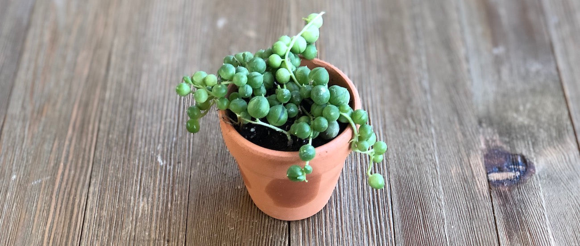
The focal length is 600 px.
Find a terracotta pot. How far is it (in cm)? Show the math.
Position in the image: (278, 162)
Edges: (255, 204), (358, 93)
Apparent size = sqrt((358 - 255)^2 + (204 - 93)^2) = 151 px
Physical size ≈ 7.0 cm
Depth = focal length * physical size / apparent size = 600 * 7.0 / 151 = 27.8 cm
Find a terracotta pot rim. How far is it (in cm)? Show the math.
Position in the image: (318, 148)
Edges: (242, 143), (358, 96)
Apparent size = sqrt((358 - 242)^2 + (143 - 96)^2) = 125 px
Physical size ≈ 5.5 cm
Depth = focal length * physical size / apparent size = 600 * 5.5 / 125 = 26.4 cm
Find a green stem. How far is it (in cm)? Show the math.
Position in the image: (292, 44)
Edges: (290, 76), (322, 11)
Apparent size = sqrt((322 - 290)^2 + (76 - 11)^2) = 72 px
Physical size ≈ 3.2 cm
Depth = focal length * physical size / apparent size = 600 * 3.2 / 72 = 26.7 cm
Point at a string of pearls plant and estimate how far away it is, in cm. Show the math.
Position in the image: (285, 99)
Edges: (184, 77), (386, 146)
Apparent size = sqrt((386 - 184)^2 + (146 - 77)^2) = 213 px
Physical size ≈ 9.3 cm
Depth = focal length * physical size / apparent size = 600 * 9.3 / 213 = 26.2 cm
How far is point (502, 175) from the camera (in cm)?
34.0
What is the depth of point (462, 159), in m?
0.35
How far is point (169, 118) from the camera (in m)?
0.37
